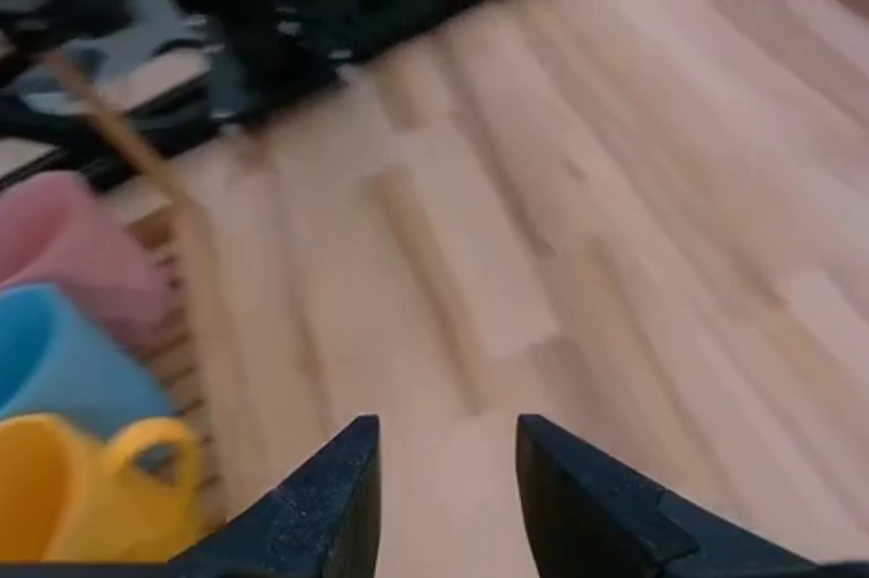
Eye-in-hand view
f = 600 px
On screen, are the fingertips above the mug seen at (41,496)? Yes.
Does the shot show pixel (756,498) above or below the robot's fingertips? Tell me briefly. In the shot, pixel (756,498) is below the robot's fingertips.
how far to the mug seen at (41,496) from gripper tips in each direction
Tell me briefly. 7.2 inches left, 4.6 inches down and 5.7 inches forward in the hand's frame.
